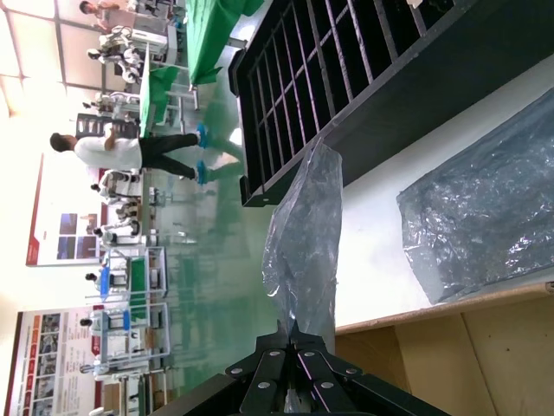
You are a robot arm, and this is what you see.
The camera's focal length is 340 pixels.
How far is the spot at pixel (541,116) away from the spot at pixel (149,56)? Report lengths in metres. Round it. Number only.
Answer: 5.35
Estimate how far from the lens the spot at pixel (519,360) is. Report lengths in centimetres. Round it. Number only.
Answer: 36
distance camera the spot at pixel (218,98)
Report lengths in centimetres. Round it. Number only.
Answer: 404
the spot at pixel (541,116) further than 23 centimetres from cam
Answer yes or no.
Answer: Yes
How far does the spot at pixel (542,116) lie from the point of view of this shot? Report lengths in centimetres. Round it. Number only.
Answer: 35
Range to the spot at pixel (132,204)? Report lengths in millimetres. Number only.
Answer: 4782
